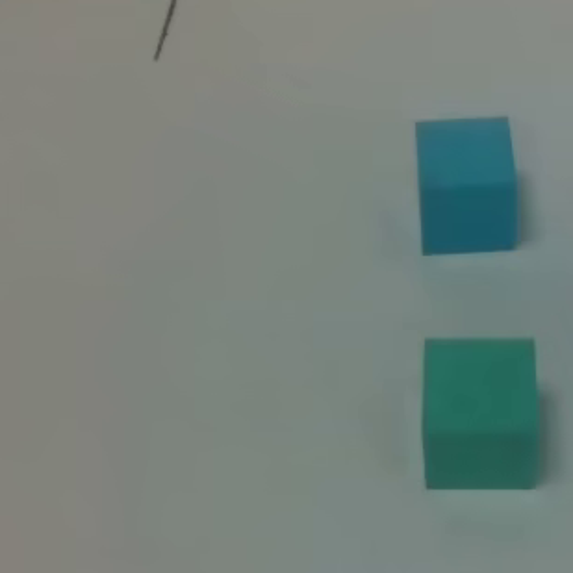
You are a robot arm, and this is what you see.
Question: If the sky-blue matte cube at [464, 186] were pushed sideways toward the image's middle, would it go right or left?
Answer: Left

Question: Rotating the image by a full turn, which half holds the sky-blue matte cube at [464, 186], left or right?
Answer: Right

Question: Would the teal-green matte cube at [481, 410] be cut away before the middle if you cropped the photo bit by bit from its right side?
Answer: Yes

